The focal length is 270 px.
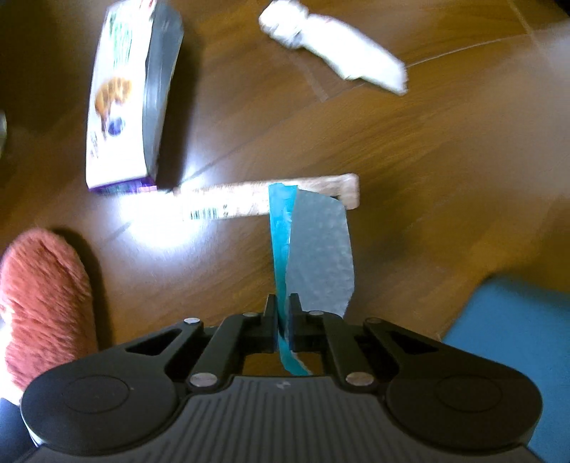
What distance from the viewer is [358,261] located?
0.771 ft

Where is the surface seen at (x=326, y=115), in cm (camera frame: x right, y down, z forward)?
(3.7, -11.1, 22.0)

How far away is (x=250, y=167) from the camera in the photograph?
21.5cm

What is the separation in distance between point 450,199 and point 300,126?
17.6 centimetres

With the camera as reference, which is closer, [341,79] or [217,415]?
[217,415]

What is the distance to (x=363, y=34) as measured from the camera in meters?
0.215

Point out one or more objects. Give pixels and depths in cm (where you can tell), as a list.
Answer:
- crumpled white tissue [331,46]
- fuzzy red slipper [42,303]
- flat brown cardboard strip [249,199]: 21.6 cm

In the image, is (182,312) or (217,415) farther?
(182,312)

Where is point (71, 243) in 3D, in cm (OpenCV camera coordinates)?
(-20.4, 0.5, 19.5)

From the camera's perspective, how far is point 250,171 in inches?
8.49

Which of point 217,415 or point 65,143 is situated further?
point 65,143

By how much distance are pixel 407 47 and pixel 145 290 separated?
1.214 feet

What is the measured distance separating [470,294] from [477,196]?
0.385ft

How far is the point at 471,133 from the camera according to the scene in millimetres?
242

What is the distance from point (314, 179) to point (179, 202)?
115 mm

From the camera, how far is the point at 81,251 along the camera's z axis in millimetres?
197

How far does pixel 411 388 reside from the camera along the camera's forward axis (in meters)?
0.053

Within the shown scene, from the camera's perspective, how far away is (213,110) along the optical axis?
20.7 centimetres
